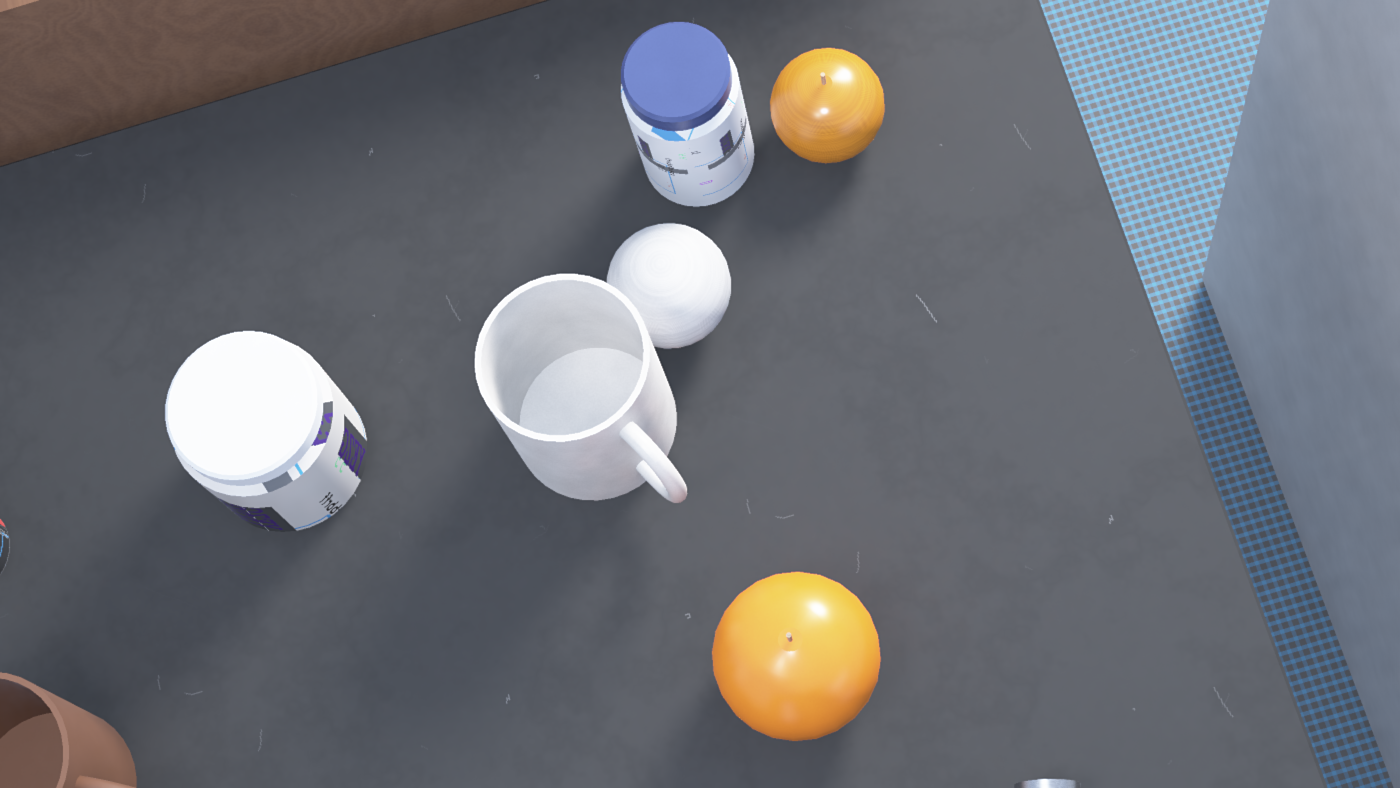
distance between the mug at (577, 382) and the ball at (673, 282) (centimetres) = 9
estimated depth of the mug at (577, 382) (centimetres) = 128
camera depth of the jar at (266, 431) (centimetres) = 119
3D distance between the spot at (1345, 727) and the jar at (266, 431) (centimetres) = 117
